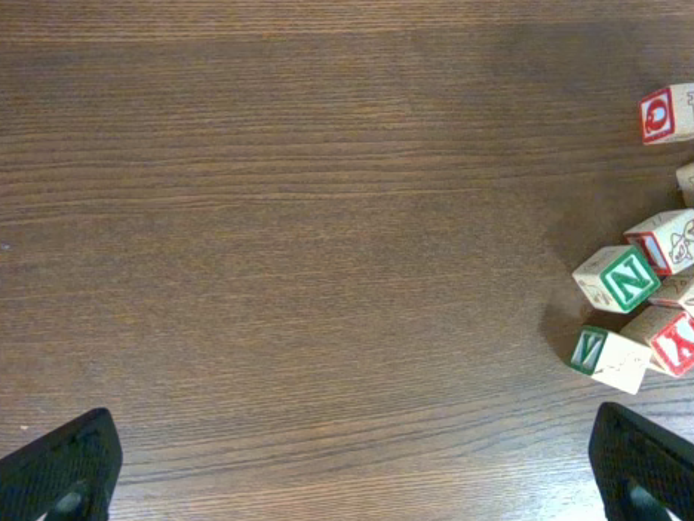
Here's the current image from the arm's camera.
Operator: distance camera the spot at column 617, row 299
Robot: 279 mm.
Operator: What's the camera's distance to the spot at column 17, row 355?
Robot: 292 mm.
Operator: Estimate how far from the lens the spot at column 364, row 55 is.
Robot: 306 mm.
